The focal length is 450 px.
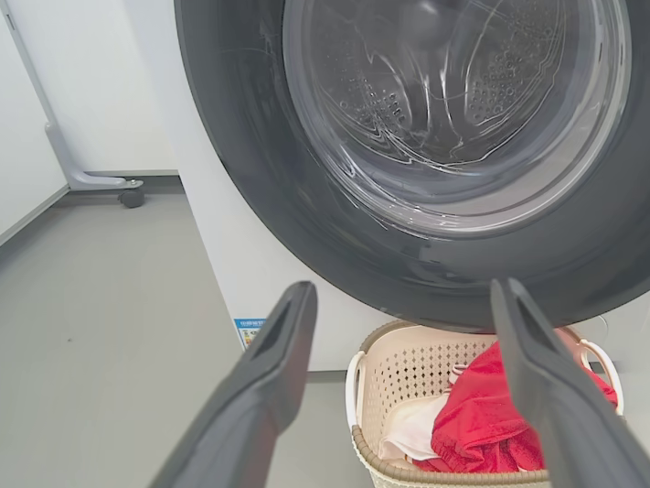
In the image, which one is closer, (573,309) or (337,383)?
(573,309)

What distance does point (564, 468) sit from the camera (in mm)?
65

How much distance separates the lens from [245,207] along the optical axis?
0.528 meters

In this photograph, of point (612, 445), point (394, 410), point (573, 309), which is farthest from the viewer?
point (394, 410)

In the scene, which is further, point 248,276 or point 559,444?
point 248,276

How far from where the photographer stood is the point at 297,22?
1.381 ft

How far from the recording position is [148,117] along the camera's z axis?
0.992 metres

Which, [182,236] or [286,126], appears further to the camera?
[182,236]

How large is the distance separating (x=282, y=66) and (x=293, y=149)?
3.12 inches

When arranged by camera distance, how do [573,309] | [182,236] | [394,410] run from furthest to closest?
[182,236]
[394,410]
[573,309]

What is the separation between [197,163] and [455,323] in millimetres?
320

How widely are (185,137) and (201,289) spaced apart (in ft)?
1.422

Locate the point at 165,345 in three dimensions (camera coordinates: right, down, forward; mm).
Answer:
(-250, 163, 759)

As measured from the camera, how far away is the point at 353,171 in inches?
18.90

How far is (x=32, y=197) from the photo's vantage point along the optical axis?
1022 mm

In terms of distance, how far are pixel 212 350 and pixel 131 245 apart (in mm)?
401

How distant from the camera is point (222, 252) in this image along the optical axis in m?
0.575

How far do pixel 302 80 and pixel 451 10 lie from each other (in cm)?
15.8

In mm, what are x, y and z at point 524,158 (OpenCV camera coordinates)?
(210, -90, 445)

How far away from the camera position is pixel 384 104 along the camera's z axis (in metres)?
0.474

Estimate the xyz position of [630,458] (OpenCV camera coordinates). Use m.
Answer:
(0.043, 0.031, 0.057)

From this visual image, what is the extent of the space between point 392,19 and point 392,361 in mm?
387

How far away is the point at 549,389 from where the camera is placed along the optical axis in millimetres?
73
